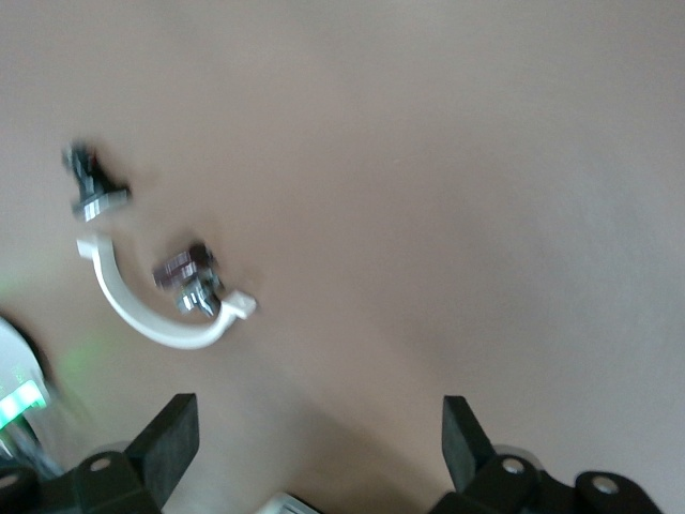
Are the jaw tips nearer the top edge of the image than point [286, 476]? yes
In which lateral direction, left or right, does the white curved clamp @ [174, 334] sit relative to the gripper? left
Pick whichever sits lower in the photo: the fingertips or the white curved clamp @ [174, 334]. the fingertips
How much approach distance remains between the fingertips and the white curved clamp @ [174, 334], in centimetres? around 30.2 centimetres
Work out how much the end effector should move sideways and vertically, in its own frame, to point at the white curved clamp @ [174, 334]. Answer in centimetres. 18.4 centimetres to the left, 4.7 centimetres down
